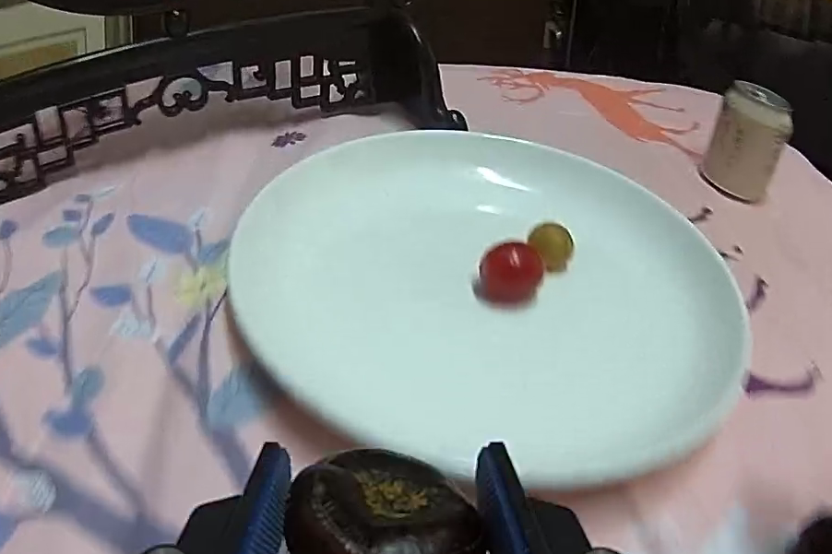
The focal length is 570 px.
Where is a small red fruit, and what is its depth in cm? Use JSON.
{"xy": [511, 269], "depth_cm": 26.6}
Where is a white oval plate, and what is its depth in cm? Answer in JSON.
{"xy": [352, 261], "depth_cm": 29.6}
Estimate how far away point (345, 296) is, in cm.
27.7
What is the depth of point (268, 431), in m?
0.219
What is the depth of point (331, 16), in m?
0.381
